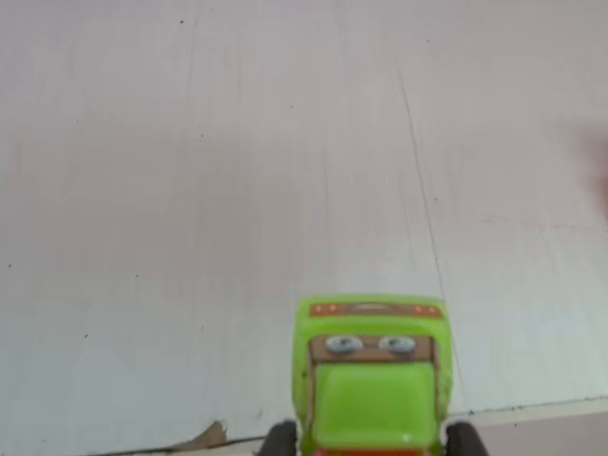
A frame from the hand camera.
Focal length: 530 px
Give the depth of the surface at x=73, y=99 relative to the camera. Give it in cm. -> 21.7 centimetres
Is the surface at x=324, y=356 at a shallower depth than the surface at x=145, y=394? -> Yes
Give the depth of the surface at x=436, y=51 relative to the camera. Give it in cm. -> 22.6 centimetres
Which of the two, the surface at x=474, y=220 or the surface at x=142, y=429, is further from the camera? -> The surface at x=474, y=220
